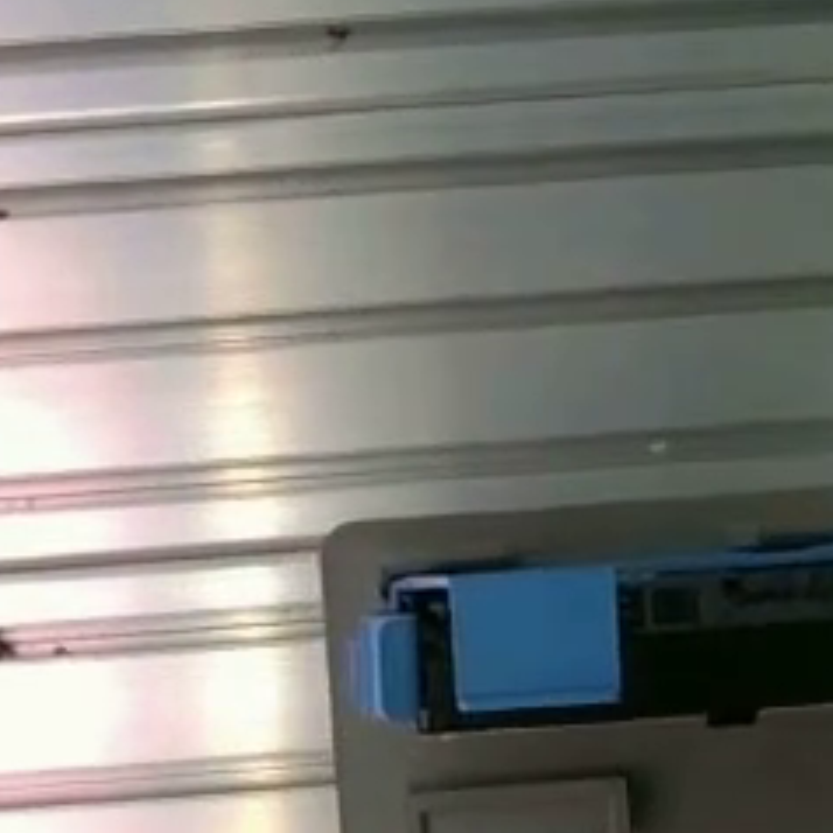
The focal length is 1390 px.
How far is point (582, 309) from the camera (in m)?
0.39
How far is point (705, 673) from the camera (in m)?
0.22
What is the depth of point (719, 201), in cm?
38.5
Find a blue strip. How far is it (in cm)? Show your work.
Position in the image: (537, 631)
Opposite edges: (454, 644), (619, 635)
Size in the image = √((619 - 454)² + (644 - 635)²) = 165 px
Actual size ≈ 2.6 cm
Distance from the camera = focal length · actual size / size in the image = 1390 · 2.6 / 165 = 21.9 cm
